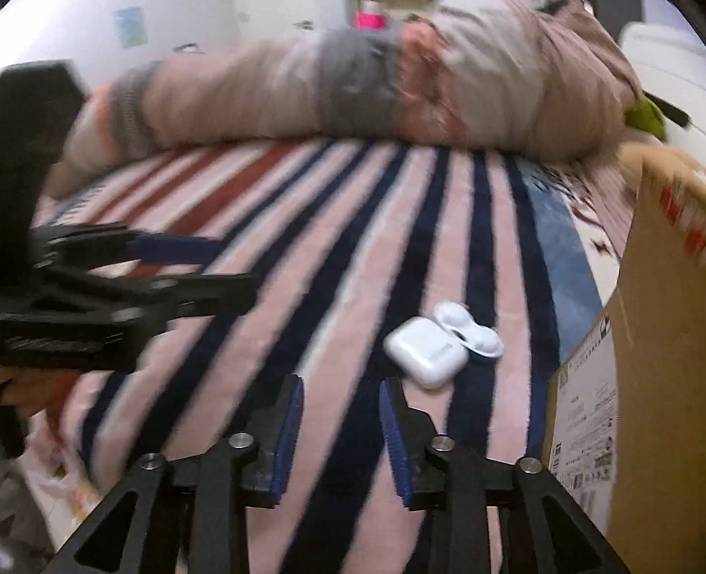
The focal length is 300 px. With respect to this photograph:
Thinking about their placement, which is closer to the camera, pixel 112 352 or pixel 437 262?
pixel 112 352

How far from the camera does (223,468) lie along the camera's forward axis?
0.058 metres

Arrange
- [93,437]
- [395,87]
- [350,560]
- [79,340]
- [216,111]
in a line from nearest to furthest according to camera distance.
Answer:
[79,340], [350,560], [93,437], [395,87], [216,111]

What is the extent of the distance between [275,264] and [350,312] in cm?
9.6

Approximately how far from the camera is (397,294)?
10.15 inches

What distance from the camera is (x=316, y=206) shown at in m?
0.366

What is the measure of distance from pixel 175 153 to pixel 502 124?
0.711 m

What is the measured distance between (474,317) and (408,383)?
8.5 cm

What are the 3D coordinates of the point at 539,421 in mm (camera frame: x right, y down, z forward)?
(134, 92, 169)

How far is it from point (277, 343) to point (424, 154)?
1.405ft

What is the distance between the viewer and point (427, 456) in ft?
0.238

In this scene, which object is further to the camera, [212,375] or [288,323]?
[288,323]

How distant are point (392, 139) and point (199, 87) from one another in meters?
0.409

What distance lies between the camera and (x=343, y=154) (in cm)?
49.3

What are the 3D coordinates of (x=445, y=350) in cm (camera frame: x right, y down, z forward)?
(6.4, 4.3, 19.7)

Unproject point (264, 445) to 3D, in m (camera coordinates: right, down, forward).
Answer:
(-0.024, 0.043, 0.072)

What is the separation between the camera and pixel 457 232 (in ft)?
1.053

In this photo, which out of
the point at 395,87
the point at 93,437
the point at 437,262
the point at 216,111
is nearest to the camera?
the point at 93,437

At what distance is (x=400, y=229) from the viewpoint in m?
0.325

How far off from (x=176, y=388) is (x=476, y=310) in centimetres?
25.3

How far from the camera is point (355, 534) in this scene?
0.419ft

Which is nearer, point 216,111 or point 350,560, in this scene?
point 350,560

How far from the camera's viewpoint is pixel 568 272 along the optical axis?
0.887 ft
